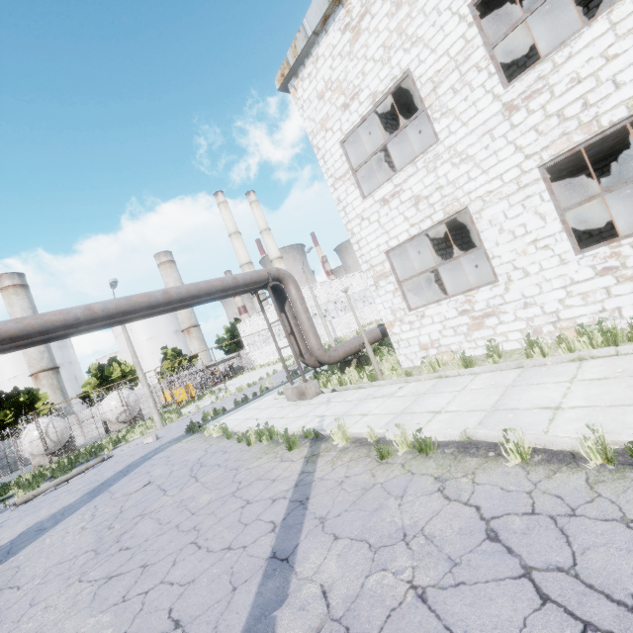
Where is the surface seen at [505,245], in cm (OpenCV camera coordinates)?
(467, -174, 781)

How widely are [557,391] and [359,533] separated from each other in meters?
3.98

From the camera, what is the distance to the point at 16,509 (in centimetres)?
1333

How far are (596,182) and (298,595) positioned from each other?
57.3 feet

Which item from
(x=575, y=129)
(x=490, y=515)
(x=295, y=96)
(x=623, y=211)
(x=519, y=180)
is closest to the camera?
(x=490, y=515)

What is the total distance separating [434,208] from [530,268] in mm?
2903

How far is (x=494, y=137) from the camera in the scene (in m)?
7.40

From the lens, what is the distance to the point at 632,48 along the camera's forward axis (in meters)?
5.58

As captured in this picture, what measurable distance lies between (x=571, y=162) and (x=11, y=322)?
55.4 ft

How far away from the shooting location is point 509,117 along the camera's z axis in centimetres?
709

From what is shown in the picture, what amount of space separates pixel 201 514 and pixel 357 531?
11.6 ft

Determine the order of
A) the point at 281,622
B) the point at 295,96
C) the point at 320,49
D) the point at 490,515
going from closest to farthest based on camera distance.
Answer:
the point at 281,622, the point at 490,515, the point at 320,49, the point at 295,96

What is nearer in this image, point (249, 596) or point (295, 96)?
point (249, 596)

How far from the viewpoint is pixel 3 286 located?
74812 mm

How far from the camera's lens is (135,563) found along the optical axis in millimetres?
5062

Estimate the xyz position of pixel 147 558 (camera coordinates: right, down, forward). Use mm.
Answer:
(-2693, 3862, 5055)

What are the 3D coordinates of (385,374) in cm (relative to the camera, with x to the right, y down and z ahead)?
(244, 206, 1125)

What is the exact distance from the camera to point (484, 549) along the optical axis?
286cm

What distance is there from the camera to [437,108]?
8102 millimetres

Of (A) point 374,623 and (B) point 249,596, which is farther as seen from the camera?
(B) point 249,596

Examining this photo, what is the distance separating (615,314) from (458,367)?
3.34m

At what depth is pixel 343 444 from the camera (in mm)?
6477
